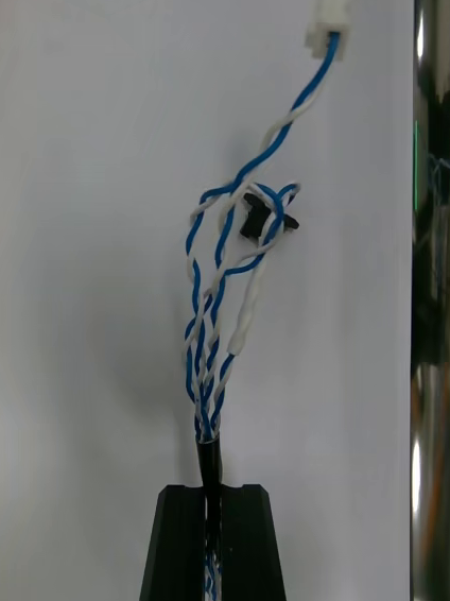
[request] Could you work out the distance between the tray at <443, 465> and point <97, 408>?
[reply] 0.108m.
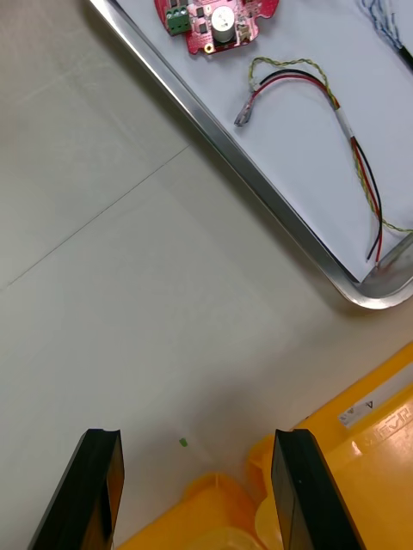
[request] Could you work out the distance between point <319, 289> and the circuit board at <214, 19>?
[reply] 0.215m.
